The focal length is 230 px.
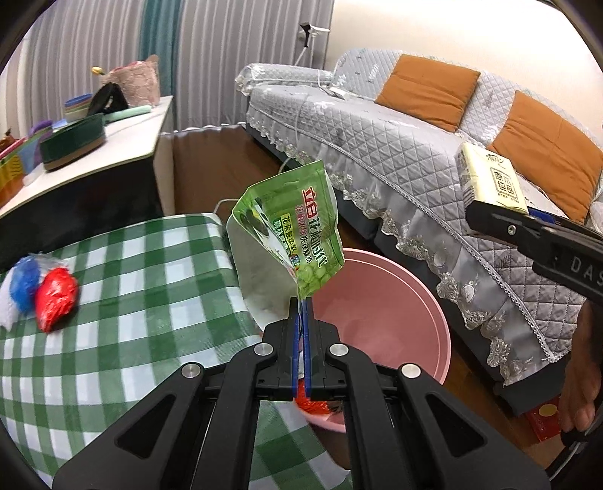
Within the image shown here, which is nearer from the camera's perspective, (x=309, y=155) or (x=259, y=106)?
(x=309, y=155)

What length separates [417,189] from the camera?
48.5 cm

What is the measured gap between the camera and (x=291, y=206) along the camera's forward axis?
0.153 meters

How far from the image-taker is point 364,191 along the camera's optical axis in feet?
2.110

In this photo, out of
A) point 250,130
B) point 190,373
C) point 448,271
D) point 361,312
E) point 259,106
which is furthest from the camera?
point 250,130

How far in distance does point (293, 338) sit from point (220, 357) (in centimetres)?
11.4

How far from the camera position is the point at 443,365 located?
20.7 cm

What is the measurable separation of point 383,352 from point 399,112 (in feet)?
3.592

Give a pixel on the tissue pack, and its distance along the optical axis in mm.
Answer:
(490,181), 112 mm

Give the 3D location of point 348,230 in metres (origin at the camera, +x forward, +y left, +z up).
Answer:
(0.822, -0.168, 0.055)

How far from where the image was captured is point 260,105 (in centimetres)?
116.9

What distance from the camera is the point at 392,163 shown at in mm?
531

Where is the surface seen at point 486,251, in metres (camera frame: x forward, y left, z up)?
(0.358, -0.371, -0.012)

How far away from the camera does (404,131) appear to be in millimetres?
493

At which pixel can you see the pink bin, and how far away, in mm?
(395, 301), 333 mm

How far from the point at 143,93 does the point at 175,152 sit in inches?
34.34

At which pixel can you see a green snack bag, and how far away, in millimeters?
(290,234), 160 millimeters

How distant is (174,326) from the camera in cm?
17.7

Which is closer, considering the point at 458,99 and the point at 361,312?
the point at 361,312

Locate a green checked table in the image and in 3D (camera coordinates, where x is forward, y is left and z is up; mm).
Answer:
(112, 301), at (178, 199, -59)

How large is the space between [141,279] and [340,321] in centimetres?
34.3
